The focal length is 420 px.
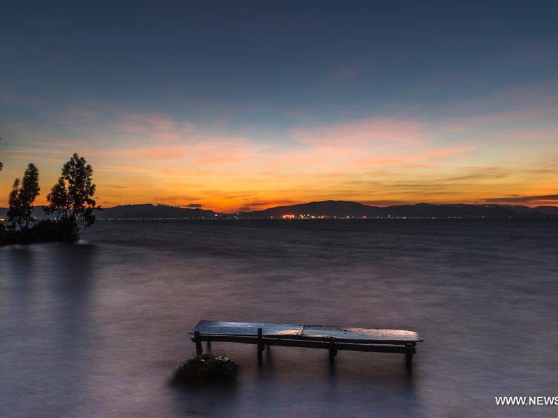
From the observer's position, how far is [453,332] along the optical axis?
19594mm

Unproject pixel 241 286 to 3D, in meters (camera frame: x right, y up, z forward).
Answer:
(-2.95, -6.18, 33.67)

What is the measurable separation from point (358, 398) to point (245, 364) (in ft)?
13.9

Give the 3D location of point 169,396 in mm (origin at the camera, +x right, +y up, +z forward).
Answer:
(-3073, -5284, 12018)

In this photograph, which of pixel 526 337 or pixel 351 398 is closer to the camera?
pixel 351 398

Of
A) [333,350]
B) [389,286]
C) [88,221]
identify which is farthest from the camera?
[88,221]

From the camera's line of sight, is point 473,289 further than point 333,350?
Yes

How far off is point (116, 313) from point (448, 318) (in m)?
18.1

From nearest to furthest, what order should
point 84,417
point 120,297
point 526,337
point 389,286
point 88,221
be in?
point 84,417
point 526,337
point 120,297
point 389,286
point 88,221

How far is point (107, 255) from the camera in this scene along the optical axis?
59.6m

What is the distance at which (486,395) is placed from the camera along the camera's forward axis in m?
12.4

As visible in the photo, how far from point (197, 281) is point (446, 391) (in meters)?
26.5

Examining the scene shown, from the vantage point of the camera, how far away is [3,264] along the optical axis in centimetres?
4512

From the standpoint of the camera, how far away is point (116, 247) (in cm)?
7569

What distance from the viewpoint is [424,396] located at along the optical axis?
40.2 feet

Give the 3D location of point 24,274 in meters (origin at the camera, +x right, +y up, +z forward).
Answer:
(-22.55, -5.87, 38.16)

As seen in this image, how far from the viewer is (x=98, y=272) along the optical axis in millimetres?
41289

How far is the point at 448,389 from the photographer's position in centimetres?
1282

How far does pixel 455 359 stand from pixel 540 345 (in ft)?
16.3

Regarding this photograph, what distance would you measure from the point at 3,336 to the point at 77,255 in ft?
136

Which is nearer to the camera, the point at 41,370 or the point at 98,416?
the point at 98,416

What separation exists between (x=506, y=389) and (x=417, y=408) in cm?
357

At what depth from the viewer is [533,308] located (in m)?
25.7
